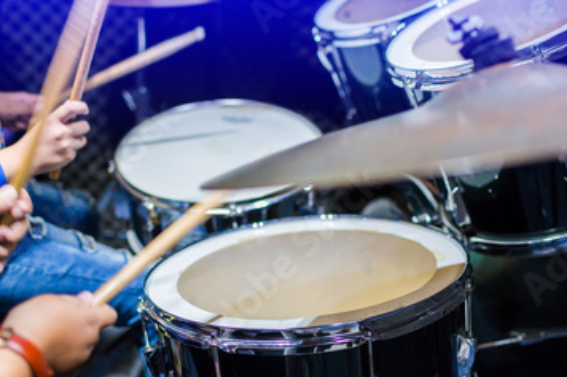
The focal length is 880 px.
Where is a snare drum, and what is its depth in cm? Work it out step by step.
Position in the image: (203, 158)
Edges: (123, 185), (320, 132)
Apparent size = √((320 - 123)² + (185 - 132)²) = 204 px
Physical size ≈ 34.2 cm
Distance from the camera = focal length · physical size / apparent size = 880 · 34.2 / 204 = 147.5 cm
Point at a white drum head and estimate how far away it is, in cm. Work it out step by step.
Position in the image: (305, 272)
Edges: (145, 288), (464, 256)
Apparent size = √((464 - 145)² + (288 - 256)²) = 321 px
Physical size ≈ 38.8 cm
Distance from the camera = focal length · physical size / apparent size = 880 · 38.8 / 321 = 106.4 cm
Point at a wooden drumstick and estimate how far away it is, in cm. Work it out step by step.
Position in the image: (144, 59)
Edges: (62, 97), (204, 31)
Apparent size = √((204 - 62)² + (97 - 31)²) = 157 px
Physical size ≈ 24.9 cm
Distance from the camera = focal length · physical size / apparent size = 880 · 24.9 / 157 = 139.6 cm
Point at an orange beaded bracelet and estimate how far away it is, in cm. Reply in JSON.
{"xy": [23, 352], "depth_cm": 74.9}
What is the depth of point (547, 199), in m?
1.10
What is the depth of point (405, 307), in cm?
88.6
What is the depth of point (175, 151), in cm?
148.4
